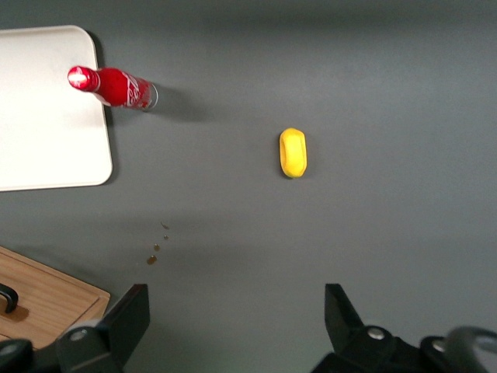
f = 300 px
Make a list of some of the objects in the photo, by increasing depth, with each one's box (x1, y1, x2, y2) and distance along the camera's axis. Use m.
red bottle: [68, 66, 158, 110], 0.380 m
yellow object: [280, 127, 307, 178], 0.478 m
white tray: [0, 26, 112, 191], 0.527 m

